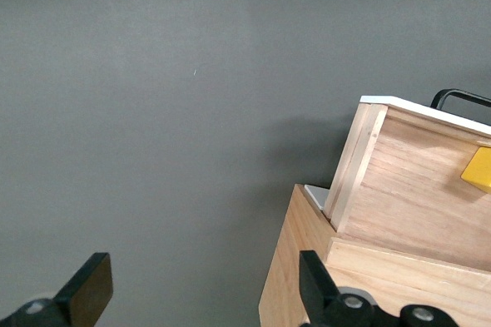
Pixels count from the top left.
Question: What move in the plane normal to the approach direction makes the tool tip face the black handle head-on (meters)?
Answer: Right by 0.263 m, then up by 0.106 m

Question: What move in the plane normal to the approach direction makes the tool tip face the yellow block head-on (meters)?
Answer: Right by 0.328 m, then up by 0.011 m

